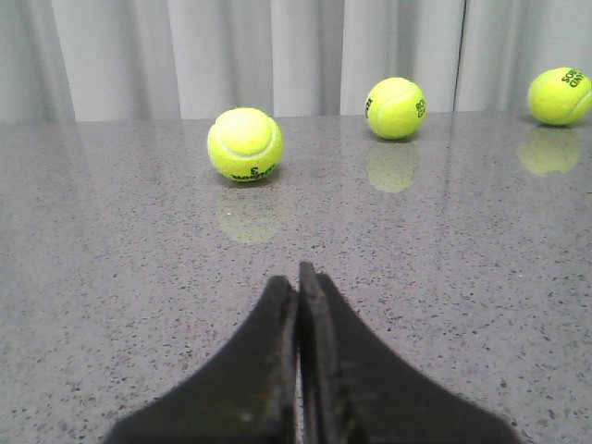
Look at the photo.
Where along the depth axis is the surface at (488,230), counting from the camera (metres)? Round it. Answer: 0.32
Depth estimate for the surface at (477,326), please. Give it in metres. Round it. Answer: 0.23
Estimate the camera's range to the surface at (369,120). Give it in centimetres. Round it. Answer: 52
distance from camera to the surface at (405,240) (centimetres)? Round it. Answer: 32
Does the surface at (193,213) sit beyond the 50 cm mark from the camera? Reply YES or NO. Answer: NO
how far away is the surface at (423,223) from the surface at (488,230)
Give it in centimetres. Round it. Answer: 4
